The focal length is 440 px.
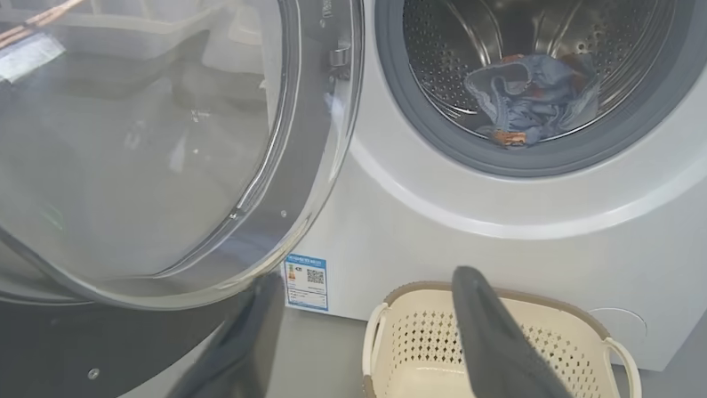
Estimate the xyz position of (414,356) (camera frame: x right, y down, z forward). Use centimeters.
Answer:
(8.5, 22.0, 59.6)

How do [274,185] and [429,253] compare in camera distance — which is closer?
[274,185]

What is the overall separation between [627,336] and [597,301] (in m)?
0.075

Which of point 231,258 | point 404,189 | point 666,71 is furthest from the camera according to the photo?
point 404,189

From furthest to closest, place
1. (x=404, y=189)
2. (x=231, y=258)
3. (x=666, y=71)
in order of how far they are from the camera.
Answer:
(x=404, y=189) → (x=666, y=71) → (x=231, y=258)

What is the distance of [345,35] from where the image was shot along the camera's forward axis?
31.6cm

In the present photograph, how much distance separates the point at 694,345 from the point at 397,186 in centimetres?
53.7

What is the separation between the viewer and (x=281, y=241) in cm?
30.6

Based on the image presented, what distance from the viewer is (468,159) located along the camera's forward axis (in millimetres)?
497

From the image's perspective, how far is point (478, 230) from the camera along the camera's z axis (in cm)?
52.5

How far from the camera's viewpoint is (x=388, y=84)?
1.552ft

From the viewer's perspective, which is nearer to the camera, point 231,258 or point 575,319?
point 231,258

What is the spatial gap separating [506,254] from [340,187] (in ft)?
0.729

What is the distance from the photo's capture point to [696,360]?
1.974 feet

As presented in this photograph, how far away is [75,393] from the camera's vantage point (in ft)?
0.892

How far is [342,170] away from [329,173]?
0.199 meters

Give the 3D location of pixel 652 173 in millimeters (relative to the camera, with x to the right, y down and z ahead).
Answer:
(323, -28, 448)

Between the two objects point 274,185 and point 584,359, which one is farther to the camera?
point 584,359

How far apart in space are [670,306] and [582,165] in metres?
0.224

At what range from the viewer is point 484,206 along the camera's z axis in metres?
0.521

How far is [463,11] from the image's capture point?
0.707 meters

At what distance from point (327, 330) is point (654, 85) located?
0.528 meters

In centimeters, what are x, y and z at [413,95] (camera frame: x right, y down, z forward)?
(6.6, -11.2, 47.5)
